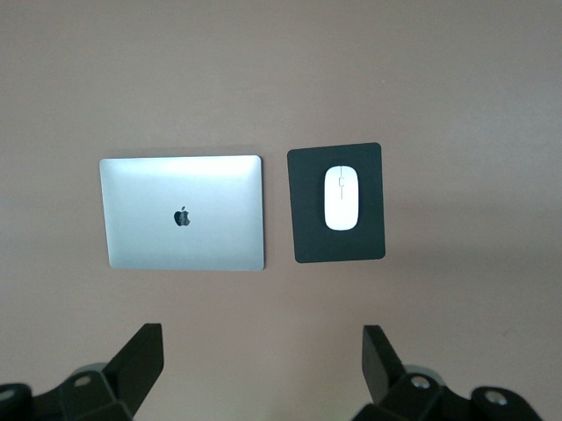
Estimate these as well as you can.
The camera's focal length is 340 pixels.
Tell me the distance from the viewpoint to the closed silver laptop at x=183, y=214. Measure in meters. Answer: Roughly 0.633 m from the viewpoint.
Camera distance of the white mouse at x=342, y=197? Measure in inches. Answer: I'd estimate 23.3 in.
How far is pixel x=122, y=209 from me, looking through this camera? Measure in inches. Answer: 25.3 in or so.
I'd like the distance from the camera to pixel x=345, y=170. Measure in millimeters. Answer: 587 mm, roughly.
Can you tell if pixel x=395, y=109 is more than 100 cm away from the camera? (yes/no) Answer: no
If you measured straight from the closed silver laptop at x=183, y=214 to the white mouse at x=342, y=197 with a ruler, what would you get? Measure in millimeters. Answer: Roughly 293 mm.
